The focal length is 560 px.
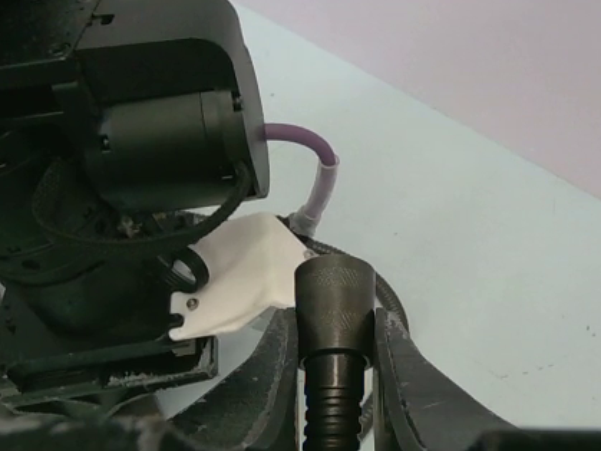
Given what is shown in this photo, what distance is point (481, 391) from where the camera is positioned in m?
0.393

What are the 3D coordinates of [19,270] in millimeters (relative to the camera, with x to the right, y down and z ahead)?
(-105, 17, 218)

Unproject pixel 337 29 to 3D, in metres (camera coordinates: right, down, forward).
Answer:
(0.051, -0.258, 0.754)

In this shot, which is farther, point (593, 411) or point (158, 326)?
point (593, 411)

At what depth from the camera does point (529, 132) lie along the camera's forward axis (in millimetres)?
640

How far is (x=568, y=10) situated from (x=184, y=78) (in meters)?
0.519

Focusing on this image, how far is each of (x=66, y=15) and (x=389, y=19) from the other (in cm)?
57.3

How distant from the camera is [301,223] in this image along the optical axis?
0.272 m

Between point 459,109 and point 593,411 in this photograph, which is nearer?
point 593,411

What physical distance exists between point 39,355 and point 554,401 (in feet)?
1.119

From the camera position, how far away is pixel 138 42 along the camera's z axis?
0.169 m

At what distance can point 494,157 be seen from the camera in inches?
24.64

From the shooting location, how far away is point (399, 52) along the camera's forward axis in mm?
708

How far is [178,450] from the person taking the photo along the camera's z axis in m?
0.034

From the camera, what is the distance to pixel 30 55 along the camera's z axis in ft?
0.559

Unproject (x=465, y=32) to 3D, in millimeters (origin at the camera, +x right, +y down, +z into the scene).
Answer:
(190, -221, 641)

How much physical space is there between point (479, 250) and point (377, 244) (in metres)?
0.097

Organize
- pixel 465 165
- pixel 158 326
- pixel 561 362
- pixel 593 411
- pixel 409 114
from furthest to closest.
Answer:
pixel 409 114, pixel 465 165, pixel 561 362, pixel 593 411, pixel 158 326

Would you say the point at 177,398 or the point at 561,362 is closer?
the point at 177,398

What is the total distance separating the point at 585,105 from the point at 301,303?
56.2 centimetres

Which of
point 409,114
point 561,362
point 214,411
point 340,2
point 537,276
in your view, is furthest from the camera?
point 340,2

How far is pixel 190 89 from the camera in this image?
0.180 metres

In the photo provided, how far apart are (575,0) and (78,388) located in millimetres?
562
